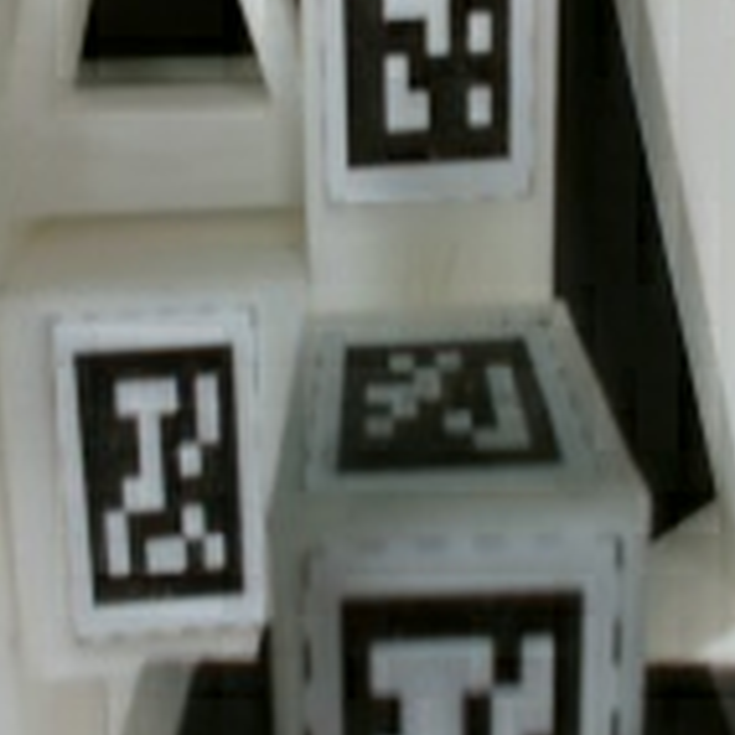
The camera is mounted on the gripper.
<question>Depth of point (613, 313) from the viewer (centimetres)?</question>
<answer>Approx. 20 centimetres</answer>
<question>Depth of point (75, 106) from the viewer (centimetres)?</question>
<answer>Approx. 11 centimetres</answer>
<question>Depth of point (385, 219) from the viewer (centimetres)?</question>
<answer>Approx. 10 centimetres</answer>
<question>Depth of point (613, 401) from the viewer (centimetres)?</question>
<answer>Approx. 21 centimetres</answer>
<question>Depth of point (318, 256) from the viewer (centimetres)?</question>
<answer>Approx. 11 centimetres</answer>
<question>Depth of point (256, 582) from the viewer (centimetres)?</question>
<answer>Approx. 11 centimetres</answer>
